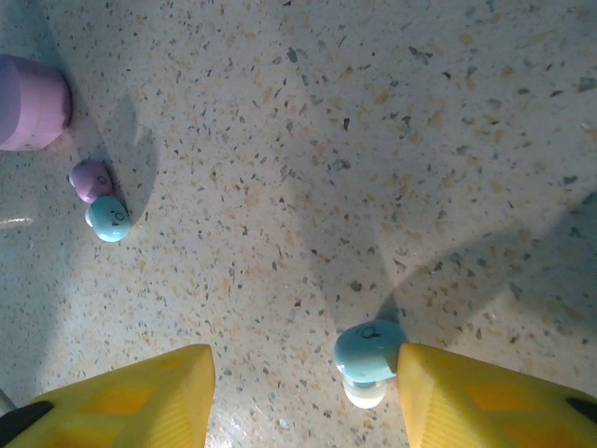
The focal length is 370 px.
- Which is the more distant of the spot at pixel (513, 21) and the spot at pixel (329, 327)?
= spot at pixel (329, 327)
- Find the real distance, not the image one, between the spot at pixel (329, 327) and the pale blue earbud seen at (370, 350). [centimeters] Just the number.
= 2.3
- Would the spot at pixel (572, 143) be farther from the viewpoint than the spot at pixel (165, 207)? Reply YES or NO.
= NO.
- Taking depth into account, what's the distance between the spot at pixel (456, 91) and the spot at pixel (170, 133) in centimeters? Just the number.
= 11.0
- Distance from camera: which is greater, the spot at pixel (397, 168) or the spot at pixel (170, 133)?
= spot at pixel (170, 133)
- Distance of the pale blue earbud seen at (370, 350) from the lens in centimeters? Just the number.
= 9.7
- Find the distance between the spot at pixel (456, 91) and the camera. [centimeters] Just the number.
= 9.0
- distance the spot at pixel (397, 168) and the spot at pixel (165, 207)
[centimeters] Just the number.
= 10.2
